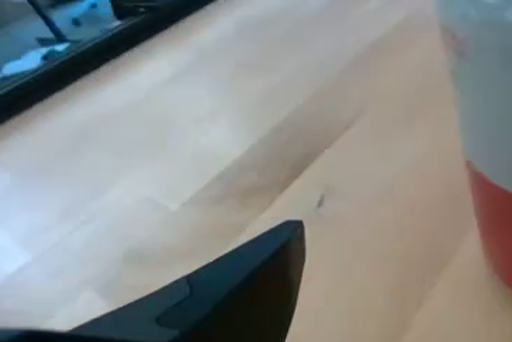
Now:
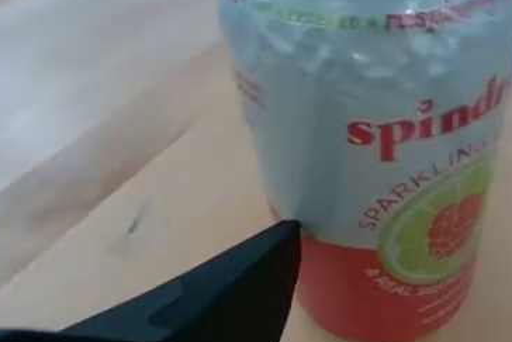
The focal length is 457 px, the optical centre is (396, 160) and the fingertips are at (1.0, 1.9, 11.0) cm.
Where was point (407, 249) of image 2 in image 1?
out of view
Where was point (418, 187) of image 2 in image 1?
out of view
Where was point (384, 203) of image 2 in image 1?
out of view
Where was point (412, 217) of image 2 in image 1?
out of view
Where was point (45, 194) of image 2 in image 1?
[247, 177]
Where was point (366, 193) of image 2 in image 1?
out of view
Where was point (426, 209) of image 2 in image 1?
out of view
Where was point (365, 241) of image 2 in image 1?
out of view
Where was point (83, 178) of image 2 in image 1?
[274, 164]
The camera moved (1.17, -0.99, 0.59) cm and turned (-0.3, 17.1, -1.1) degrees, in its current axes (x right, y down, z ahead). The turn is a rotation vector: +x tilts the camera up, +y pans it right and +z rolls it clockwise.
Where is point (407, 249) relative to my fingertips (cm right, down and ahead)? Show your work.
Match in image 1: out of view, so can't triangulate
Depth by eye ~ 11.1 cm
Right of the camera = (x - centre x) * depth / focal length = (407 - 396) * 11.1 / 457 = 0.3 cm
Down from the camera = (y - centre y) * depth / focal length = (249 - 160) * 11.1 / 457 = 2.2 cm
From the fingertips = (right, down, depth) - fingertips = (0.3, 2.2, 11.1) - (1.0, 1.9, 11.0) = (-0.7, 0.3, 0.1) cm
Between the fingers? yes
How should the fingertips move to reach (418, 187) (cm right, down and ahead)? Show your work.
Match in image 1: out of view, so can't triangulate
Depth by eye ~ 9.8 cm
Right of the camera = (x - centre x) * depth / focal length = (418 - 396) * 9.8 / 457 = 0.5 cm
Down from the camera = (y - centre y) * depth / focal length = (187 - 160) * 9.8 / 457 = 0.6 cm
From the fingertips = (right, down, depth) - fingertips = (0.5, 0.6, 9.8) - (1.0, 1.9, 11.0) = (-0.5, -1.3, -1.2) cm
Between the fingers? maybe
